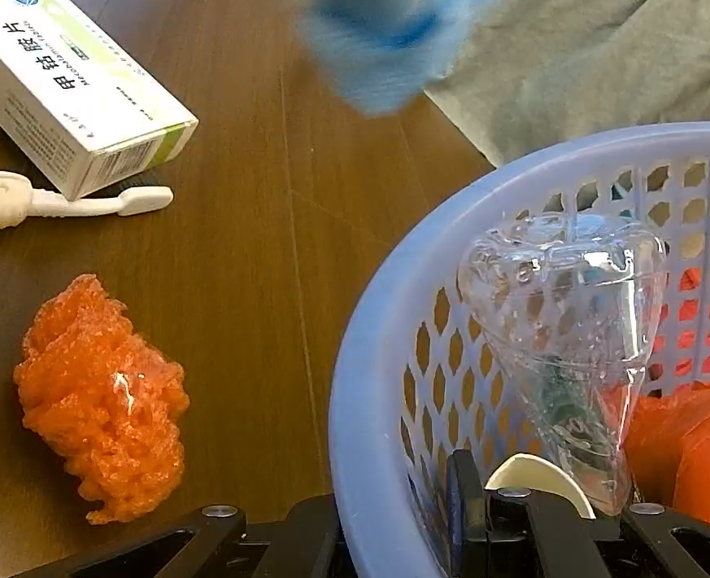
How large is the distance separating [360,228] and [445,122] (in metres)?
0.381

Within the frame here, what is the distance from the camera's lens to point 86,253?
0.735ft

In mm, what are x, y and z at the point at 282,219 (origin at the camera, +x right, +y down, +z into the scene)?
(-41, -39, 335)

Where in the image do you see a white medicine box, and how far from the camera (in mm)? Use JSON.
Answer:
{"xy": [57, 84], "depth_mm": 215}

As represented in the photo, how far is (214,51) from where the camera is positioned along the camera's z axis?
39.6 centimetres

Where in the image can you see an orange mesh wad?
(106,401)

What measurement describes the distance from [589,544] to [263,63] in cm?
43.4

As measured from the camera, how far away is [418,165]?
1.775 ft

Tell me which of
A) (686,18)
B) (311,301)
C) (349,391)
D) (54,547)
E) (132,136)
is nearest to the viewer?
(349,391)

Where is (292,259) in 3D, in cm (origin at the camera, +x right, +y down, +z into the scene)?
(-3.3, -1.6, 31.9)

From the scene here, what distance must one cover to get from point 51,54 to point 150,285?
11.1cm

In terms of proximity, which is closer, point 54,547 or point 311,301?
point 54,547

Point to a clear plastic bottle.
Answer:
(561, 328)

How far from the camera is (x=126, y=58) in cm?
25.8

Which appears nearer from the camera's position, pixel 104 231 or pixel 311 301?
pixel 104 231

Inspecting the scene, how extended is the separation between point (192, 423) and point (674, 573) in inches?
7.16

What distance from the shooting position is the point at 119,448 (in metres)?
0.149

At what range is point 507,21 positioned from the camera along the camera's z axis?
70.5 cm

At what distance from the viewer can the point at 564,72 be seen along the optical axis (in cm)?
71.0

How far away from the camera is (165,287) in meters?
0.244
